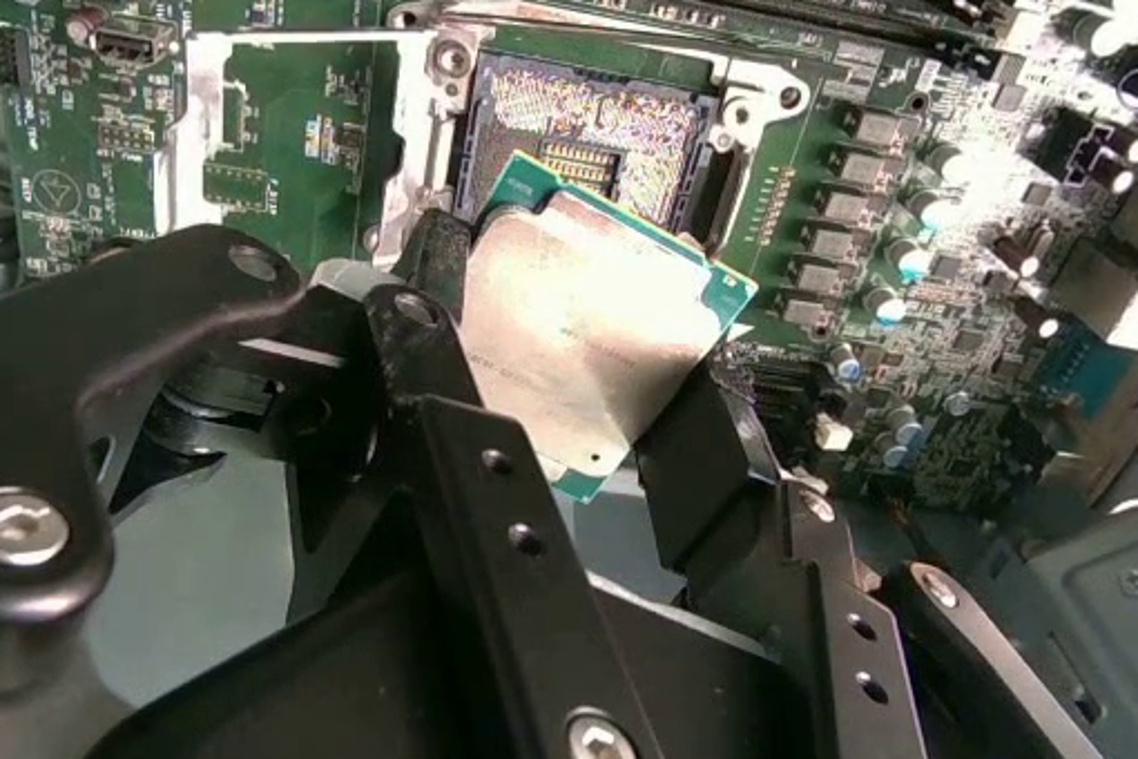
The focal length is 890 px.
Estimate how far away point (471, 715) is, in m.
0.069
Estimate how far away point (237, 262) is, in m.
0.106
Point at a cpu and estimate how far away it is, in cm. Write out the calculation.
Location: (592, 313)
Endpoints: (466, 271), (673, 395)
Apparent size = sqrt((673 - 466)^2 + (395 - 271)^2) = 241 px
Real size: about 3.9 cm
Depth = focal length * real size / apparent size = 890 * 3.9 / 241 = 14.4 cm
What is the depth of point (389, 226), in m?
0.226
